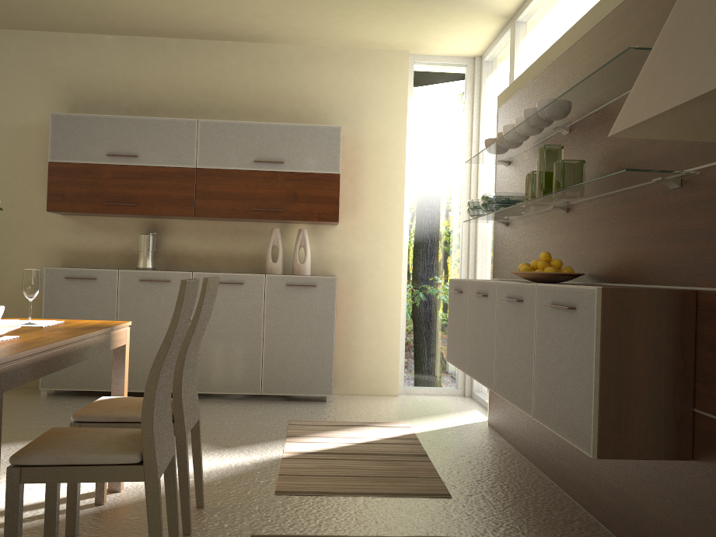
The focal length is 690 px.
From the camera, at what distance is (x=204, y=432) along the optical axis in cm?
442

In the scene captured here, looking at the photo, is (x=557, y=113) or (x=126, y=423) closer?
(x=126, y=423)

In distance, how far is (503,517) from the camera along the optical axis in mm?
3057

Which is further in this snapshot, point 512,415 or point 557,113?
point 512,415

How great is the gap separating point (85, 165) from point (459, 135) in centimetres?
315

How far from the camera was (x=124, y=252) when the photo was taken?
5.80 m

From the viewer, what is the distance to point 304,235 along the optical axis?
225 inches

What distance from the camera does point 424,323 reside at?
6.09 meters

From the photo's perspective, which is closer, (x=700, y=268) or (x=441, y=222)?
(x=700, y=268)

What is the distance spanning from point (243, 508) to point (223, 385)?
2535 millimetres

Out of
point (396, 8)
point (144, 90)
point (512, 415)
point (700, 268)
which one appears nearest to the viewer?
point (700, 268)

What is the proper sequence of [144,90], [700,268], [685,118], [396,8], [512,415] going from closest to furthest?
[685,118]
[700,268]
[512,415]
[396,8]
[144,90]

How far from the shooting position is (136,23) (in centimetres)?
551

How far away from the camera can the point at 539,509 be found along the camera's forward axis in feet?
10.4

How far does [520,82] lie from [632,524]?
2872 mm

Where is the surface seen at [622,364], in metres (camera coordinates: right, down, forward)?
(0.88, 0.32, 2.30)

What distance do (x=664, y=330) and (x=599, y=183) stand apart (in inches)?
24.7

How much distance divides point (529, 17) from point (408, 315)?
2632 mm

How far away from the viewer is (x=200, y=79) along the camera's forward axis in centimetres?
585

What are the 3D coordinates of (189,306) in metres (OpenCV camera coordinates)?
(-0.57, 0.13, 2.34)

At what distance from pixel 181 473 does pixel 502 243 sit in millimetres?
2769

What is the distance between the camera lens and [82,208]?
5.44 metres

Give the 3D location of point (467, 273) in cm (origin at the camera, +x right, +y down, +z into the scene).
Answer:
(97, 5, 610)
